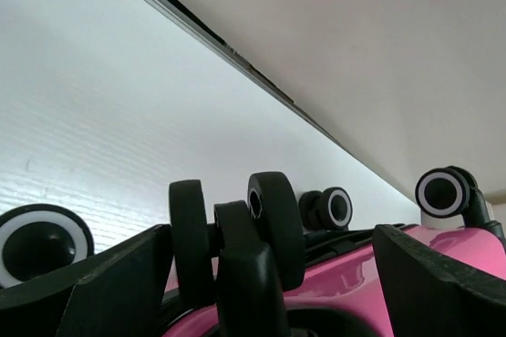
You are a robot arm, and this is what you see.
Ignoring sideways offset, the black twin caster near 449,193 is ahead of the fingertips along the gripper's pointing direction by 6 inches.
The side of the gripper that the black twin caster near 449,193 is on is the right.
